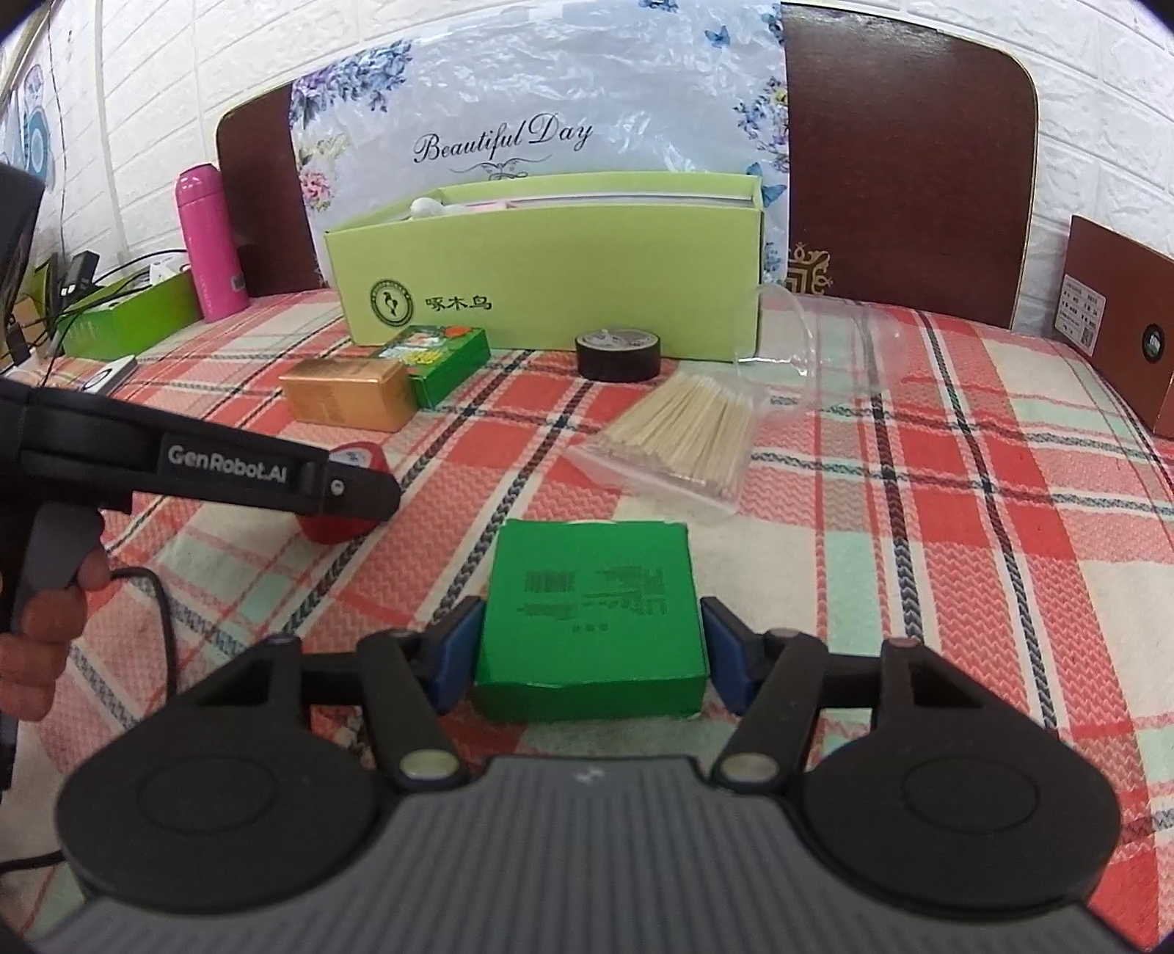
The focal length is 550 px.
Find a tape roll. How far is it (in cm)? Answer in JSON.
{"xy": [621, 356], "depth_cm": 27.9}
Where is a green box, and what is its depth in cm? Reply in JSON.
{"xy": [593, 624], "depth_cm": 12.8}
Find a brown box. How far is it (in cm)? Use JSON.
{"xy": [344, 392], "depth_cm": 26.0}
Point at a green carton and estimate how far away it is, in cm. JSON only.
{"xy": [662, 253], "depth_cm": 26.6}
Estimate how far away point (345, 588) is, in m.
0.181
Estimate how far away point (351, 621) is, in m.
0.169
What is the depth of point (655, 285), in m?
0.278
